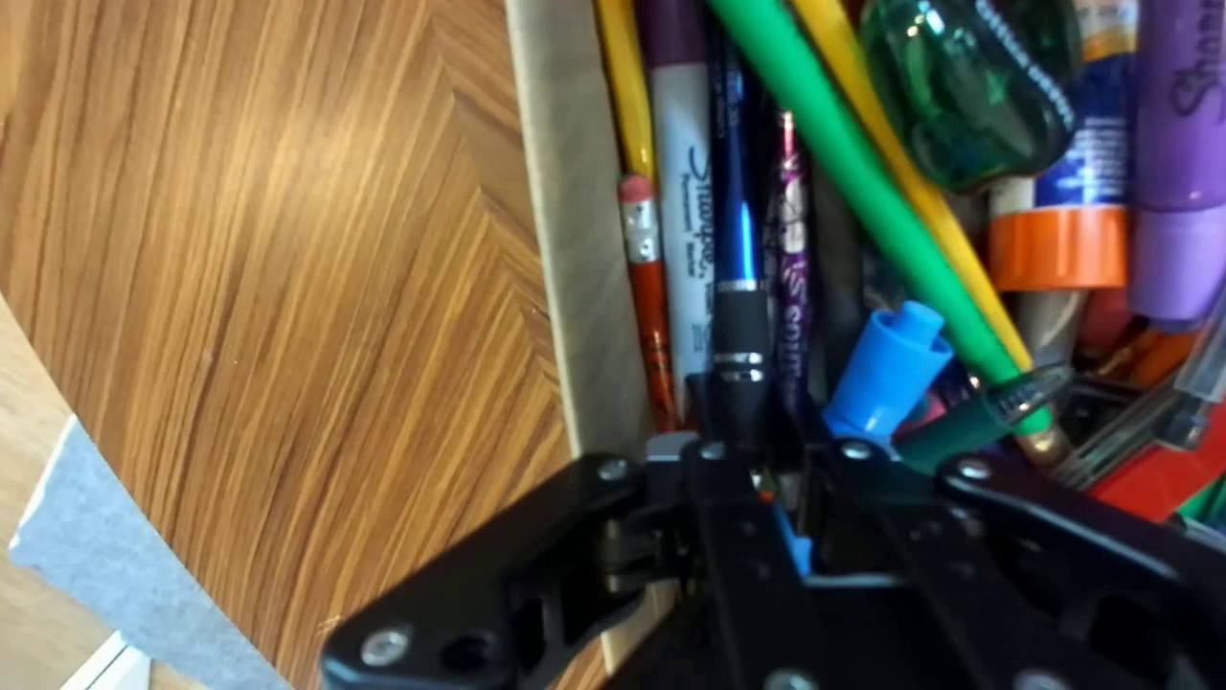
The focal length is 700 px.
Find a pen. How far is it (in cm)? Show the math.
Position in the image: (674, 44)
Endpoints: (659, 210), (713, 206)
Size in pixels = √((713 - 659)² + (210 - 206)²) = 54 px
Physical size ≈ 1.2 cm
Depth = focal length × physical size / size in pixels = 700 × 1.2 / 54 = 15.6 cm
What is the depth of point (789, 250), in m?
0.16
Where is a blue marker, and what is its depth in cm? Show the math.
Position in the image: (900, 357)
Endpoints: (852, 357), (924, 393)
Size in pixels = √((924 - 852)² + (393 - 357)²) = 80 px
Physical size ≈ 1.7 cm
Depth = focal length × physical size / size in pixels = 700 × 1.7 / 80 = 14.9 cm
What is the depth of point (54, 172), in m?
0.22
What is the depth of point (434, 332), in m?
0.24
